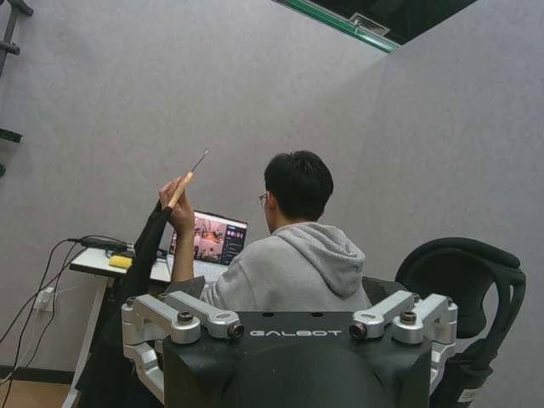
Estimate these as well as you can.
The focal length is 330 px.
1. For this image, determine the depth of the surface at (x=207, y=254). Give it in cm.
Roughly 156 cm
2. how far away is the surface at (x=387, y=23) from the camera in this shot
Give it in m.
Roughly 4.05 m
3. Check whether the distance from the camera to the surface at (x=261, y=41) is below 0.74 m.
No
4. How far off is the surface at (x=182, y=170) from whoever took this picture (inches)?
Roughly 67 in
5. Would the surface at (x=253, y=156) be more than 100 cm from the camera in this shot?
Yes
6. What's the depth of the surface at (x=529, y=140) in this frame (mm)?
Roughly 1043 mm
